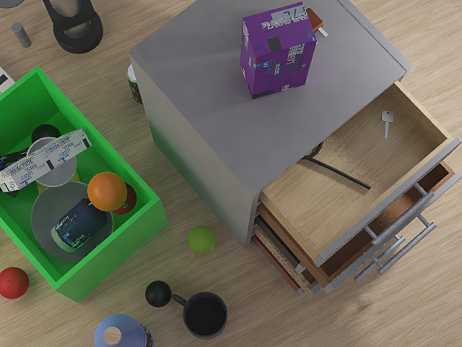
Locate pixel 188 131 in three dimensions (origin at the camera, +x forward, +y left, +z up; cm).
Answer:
(123.4, 7.3, 7.1)

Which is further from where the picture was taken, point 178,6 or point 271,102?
point 178,6

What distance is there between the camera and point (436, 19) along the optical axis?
1.759 m

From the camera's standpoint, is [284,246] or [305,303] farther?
[305,303]

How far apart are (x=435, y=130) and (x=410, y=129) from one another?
59 millimetres

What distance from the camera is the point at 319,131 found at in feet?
3.850

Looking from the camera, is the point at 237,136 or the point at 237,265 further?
the point at 237,265

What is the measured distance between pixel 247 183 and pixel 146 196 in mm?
391

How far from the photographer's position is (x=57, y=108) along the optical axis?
1.664 m

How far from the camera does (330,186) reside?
4.070ft

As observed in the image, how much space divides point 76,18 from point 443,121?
2.853 ft

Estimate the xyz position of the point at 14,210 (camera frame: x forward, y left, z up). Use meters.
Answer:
(1.614, 0.482, -0.081)

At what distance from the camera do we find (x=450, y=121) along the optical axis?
5.531ft

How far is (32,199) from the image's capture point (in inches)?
63.81

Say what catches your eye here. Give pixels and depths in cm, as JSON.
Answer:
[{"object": "cylinder", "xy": [21, 35], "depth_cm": 166.4}, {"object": "box", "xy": [276, 50], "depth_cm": 103.6}]

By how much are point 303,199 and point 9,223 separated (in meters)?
0.614

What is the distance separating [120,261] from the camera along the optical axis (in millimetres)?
1558

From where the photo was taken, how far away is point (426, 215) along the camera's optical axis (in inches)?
63.90
